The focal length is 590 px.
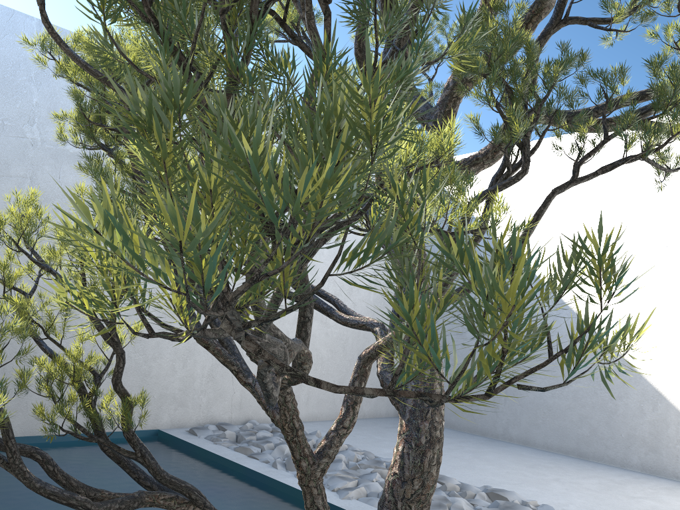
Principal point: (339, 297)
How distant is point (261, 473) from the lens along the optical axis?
11.3ft

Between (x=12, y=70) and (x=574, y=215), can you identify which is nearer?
(x=12, y=70)

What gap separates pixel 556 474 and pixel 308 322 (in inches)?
137

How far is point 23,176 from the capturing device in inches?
151

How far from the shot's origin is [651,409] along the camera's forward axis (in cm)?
442

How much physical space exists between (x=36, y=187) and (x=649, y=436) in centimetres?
471

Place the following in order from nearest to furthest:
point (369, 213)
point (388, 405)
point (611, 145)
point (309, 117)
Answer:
point (309, 117) < point (369, 213) < point (611, 145) < point (388, 405)

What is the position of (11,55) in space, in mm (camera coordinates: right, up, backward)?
(-2114, 1559, -3782)

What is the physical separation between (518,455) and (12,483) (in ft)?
11.7

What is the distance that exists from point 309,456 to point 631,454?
12.2ft

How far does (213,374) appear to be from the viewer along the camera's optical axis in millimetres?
4795

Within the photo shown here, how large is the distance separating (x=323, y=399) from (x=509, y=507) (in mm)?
2753

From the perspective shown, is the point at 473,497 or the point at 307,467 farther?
the point at 473,497

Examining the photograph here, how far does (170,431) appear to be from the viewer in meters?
4.43

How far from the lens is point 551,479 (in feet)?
12.9

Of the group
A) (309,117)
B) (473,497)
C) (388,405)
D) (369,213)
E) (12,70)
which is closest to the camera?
(309,117)

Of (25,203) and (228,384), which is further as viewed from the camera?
(228,384)

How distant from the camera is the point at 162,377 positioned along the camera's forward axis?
177 inches

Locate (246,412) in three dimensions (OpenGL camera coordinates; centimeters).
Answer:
(-80, -98, -501)

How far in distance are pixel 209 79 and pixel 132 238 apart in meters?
0.37

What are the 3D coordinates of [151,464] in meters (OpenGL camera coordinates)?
(-0.50, -0.44, -1.56)

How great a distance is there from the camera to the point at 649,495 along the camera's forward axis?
373cm

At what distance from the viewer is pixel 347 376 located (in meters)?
5.78
